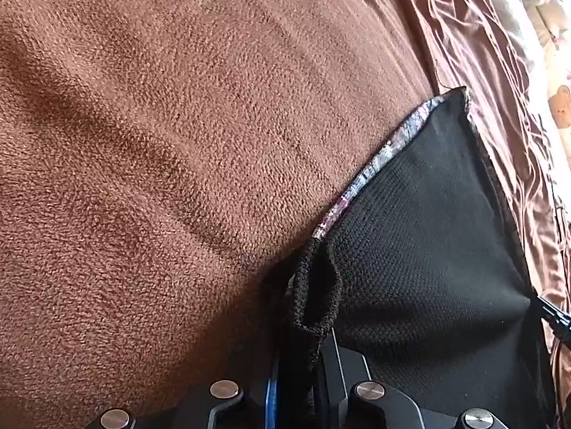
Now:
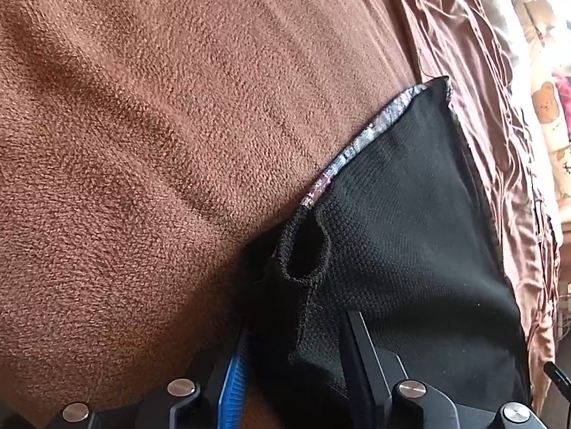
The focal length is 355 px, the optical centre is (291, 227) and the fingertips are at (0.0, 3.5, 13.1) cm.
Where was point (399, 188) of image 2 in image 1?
[421, 206]
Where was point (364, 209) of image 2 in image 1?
[385, 232]
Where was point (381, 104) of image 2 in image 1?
[399, 119]
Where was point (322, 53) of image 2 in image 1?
[336, 69]
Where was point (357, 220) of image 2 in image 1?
[377, 244]
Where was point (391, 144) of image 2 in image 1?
[410, 161]
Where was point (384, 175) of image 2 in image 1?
[406, 193]
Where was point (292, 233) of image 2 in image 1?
[306, 270]
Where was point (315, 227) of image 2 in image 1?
[327, 261]
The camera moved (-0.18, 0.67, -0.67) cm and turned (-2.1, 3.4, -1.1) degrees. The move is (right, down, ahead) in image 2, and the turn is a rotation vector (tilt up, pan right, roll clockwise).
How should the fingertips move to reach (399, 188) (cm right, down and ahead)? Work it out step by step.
Same point in image 1: (421, 206)
Lens distortion: small
Without the rotation = (421, 206) rotated by (2.1, -3.4, 1.1) degrees = (398, 196)
Parallax in y = 196 - 188 = 8 px, too small to triangulate
Depth by eye: about 21.9 cm
Right of the camera: about 7.0 cm
Down from the camera: about -2.5 cm
From the fingertips = (right, down, depth) - fingertips = (7.0, -2.5, 21.9) - (0.0, 3.5, 13.1) = (7.0, -6.0, 8.8) cm
Between the fingers? no
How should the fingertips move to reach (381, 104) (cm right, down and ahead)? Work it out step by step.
Same point in image 1: (399, 119)
Lens distortion: small
Without the rotation = (399, 119) rotated by (2.1, -3.4, 1.1) degrees = (380, 108)
Parallax in y = 108 - 104 = 4 px, too small to triangulate
Depth by eye: about 24.0 cm
Right of the camera: about 6.6 cm
Down from the camera: about -8.9 cm
From the fingertips = (right, down, depth) - fingertips = (6.6, -8.9, 24.0) - (0.0, 3.5, 13.1) = (6.6, -12.4, 10.9) cm
Between the fingers? no
